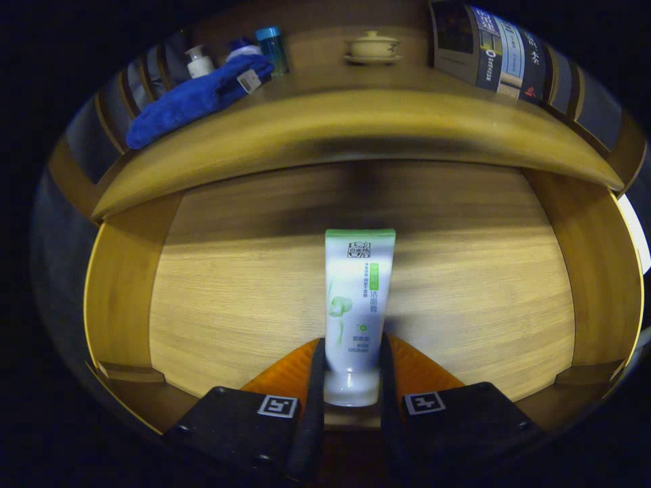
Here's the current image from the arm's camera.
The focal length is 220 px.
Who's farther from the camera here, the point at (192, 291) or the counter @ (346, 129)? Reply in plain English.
Comparing the counter @ (346, 129) and the point at (192, 291), the more distant object is the point at (192, 291).
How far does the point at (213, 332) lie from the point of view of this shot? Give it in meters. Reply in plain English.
The estimated depth of the point at (213, 332) from the camera is 0.166 m.
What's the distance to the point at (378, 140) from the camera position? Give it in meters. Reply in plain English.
Looking through the camera, the point at (378, 140) is about 0.112 m away.
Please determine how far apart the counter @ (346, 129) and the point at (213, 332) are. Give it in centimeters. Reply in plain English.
The segment joining the counter @ (346, 129) and the point at (213, 332) has a length of 20.7 cm.
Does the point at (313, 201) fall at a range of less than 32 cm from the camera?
Yes.
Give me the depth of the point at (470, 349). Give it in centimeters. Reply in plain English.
Seen from the camera, the point at (470, 349) lies at a depth of 12.1 cm.
